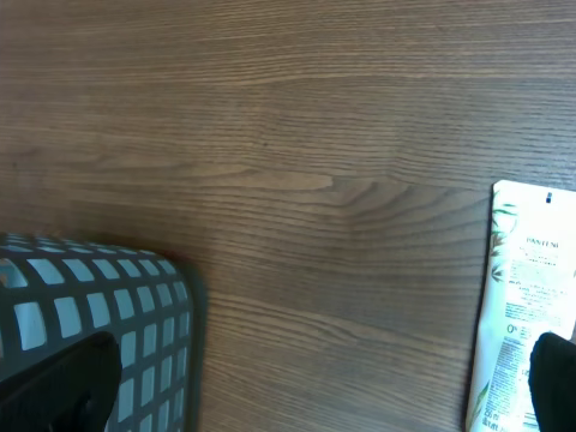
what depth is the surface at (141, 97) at 43.0 centimeters.
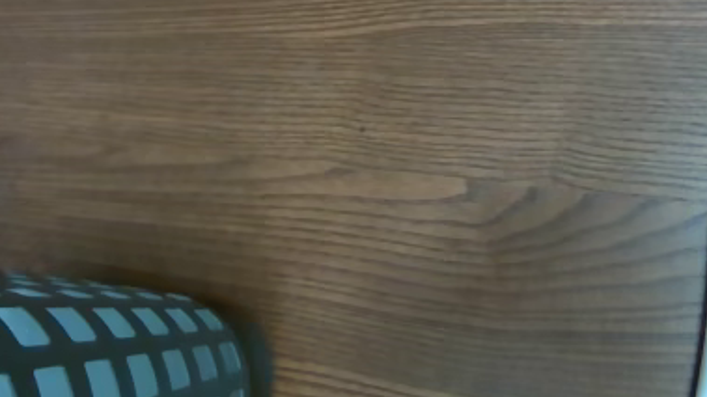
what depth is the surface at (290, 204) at 39.3 centimeters.
